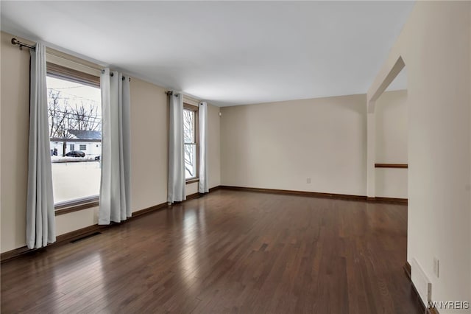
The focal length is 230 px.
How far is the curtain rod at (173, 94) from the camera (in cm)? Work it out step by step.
Edge pixels: (165, 93), (181, 94)
Real size ≈ 32.6 cm
Size in pixels = √((181 - 165)² + (94 - 93)²) = 16 px
Depth = focal length × real size / size in pixels = 230 × 32.6 / 16 = 468.6 cm
